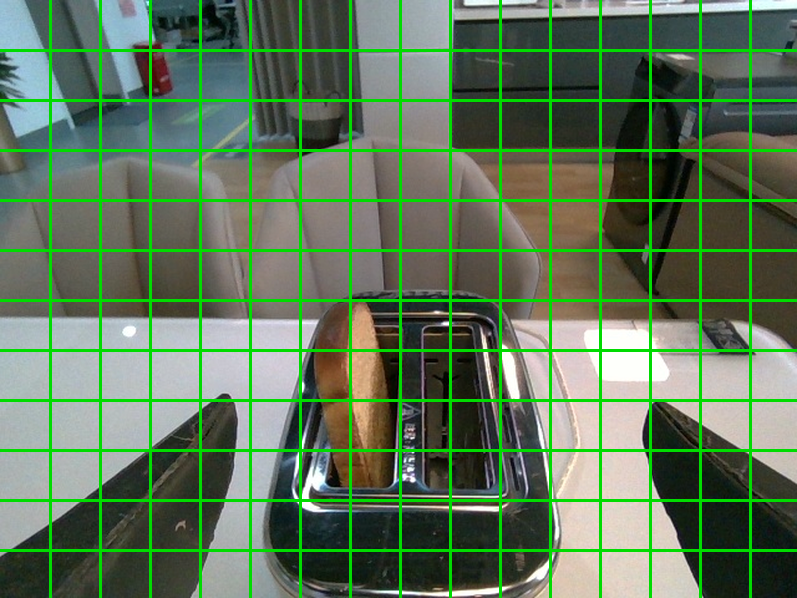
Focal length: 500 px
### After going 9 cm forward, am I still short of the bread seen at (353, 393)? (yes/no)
Yes.

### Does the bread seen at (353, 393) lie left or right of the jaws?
left

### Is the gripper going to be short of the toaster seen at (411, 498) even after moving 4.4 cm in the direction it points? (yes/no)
Yes.

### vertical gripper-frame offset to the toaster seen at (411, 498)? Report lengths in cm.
down 14.1

